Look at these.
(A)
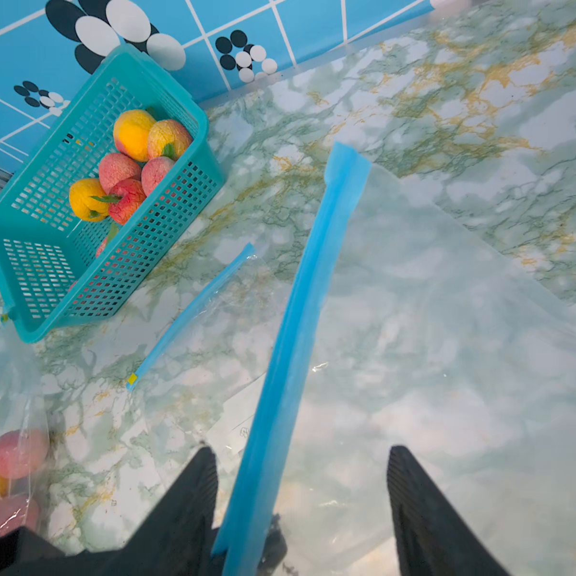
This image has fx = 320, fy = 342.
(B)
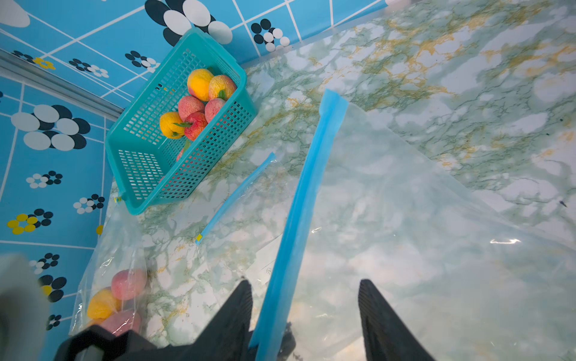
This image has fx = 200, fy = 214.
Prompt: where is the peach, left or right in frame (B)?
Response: Left.

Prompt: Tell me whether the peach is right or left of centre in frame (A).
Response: Left.

